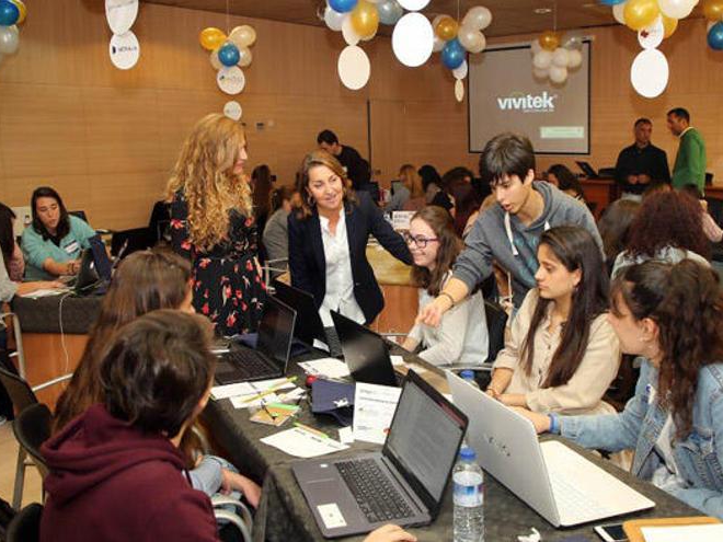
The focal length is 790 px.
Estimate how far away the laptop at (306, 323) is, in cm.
313.7
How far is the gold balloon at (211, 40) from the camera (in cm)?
814.8
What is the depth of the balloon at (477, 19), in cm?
826.6
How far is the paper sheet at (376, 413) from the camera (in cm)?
241.4
